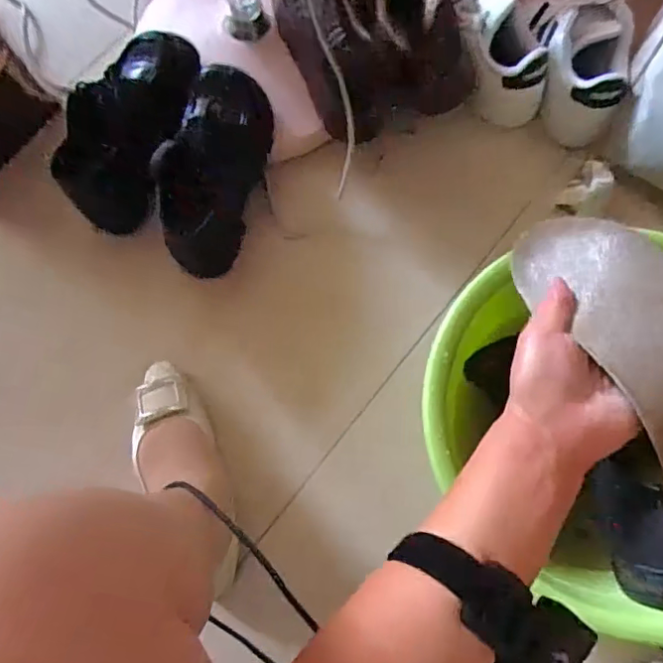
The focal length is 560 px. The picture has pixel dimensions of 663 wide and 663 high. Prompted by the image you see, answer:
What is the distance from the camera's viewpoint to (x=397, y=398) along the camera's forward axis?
0.644 metres

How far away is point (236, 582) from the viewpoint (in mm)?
602

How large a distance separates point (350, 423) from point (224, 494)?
0.160 metres

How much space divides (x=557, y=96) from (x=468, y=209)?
18.6 centimetres

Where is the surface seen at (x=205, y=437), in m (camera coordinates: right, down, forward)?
(-0.137, 0.115, 0.607)

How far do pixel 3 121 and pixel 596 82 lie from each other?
73.8cm

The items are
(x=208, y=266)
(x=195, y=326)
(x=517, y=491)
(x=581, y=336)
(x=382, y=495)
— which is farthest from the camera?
(x=195, y=326)

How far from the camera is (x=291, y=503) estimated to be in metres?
0.616

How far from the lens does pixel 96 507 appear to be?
0.302 metres

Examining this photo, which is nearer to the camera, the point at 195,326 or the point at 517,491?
the point at 517,491

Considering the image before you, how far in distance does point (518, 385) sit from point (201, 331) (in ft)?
1.705

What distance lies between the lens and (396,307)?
655mm

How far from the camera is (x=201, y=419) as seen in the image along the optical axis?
627 millimetres

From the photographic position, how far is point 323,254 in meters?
0.648

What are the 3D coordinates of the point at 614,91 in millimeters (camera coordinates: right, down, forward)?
(334, -283, 656)

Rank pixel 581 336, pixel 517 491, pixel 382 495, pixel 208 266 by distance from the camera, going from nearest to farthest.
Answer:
pixel 517 491 → pixel 581 336 → pixel 382 495 → pixel 208 266

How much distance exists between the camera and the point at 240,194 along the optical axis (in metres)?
0.696

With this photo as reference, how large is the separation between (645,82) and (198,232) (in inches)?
21.49

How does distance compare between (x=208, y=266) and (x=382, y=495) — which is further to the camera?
(x=208, y=266)

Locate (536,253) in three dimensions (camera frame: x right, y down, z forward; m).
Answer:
(0.153, -0.058, 0.416)

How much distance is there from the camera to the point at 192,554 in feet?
1.276

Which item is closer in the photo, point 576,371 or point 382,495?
point 576,371

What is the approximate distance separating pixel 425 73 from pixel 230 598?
630 mm
